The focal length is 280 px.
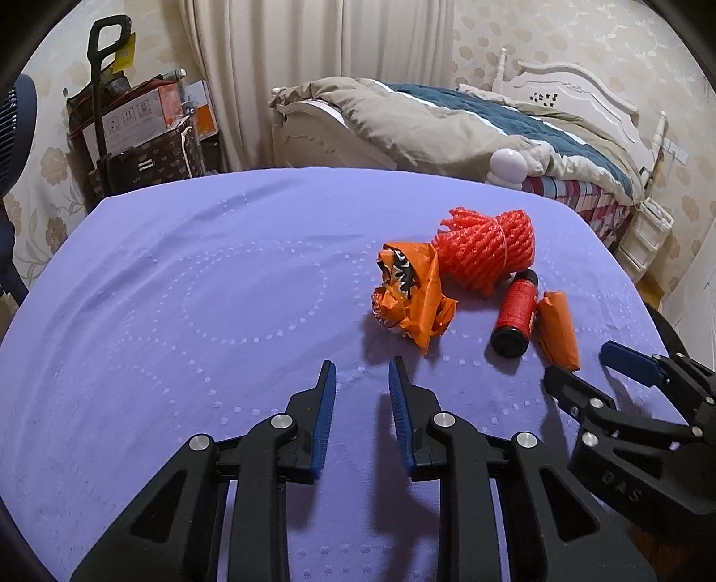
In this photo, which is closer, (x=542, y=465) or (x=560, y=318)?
(x=542, y=465)

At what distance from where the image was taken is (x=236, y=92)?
3.947ft

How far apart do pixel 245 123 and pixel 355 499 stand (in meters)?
1.940

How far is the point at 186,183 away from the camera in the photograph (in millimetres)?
305

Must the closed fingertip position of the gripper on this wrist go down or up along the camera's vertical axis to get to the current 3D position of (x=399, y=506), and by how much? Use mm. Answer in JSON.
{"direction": "down", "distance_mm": 54}

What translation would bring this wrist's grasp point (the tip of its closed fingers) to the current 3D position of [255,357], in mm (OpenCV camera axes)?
(-58, -4, 11)

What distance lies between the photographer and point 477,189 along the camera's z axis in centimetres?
29.7

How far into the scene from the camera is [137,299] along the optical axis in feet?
0.532

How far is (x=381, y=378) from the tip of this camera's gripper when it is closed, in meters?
0.014

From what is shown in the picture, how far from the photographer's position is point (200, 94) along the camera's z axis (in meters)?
0.976

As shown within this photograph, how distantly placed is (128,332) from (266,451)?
0.162 m

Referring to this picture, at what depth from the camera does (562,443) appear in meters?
0.106

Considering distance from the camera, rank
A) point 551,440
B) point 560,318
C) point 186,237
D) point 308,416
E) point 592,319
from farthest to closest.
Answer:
point 186,237 → point 592,319 → point 560,318 → point 551,440 → point 308,416

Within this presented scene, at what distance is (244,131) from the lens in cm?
142.6

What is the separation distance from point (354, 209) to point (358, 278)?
0.094 meters

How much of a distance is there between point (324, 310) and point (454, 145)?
38.9 cm

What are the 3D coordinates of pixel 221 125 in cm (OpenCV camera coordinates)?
(-86.4, -108.7, 127.7)

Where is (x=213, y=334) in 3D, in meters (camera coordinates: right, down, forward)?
(-0.090, 0.020, 0.149)

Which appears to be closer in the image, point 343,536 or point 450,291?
point 343,536

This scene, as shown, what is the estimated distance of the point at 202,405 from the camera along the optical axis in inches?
4.67

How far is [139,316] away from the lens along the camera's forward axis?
5.99 inches

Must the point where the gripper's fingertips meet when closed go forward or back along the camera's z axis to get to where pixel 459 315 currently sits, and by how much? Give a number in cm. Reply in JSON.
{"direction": "forward", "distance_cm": 3.6}

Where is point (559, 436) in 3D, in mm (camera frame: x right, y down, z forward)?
(110, 76, 109)

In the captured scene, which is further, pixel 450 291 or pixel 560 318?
pixel 450 291

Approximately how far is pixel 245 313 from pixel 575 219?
1.324ft

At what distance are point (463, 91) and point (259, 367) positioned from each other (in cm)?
218.6

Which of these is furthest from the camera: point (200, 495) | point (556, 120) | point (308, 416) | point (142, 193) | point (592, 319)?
point (556, 120)
